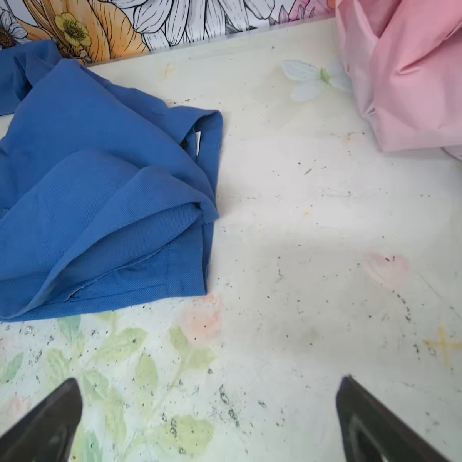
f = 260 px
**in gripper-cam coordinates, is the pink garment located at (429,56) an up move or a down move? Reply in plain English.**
Looks like up.

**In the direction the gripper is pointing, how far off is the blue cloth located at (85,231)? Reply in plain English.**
The blue cloth located at (85,231) is 15.8 cm ahead.

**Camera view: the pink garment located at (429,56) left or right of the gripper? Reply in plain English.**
The pink garment located at (429,56)? right.

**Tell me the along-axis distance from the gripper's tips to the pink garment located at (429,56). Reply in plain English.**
I'd say 17.3 cm.

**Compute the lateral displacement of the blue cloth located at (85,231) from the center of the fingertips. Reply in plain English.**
Just about 11.1 cm left.

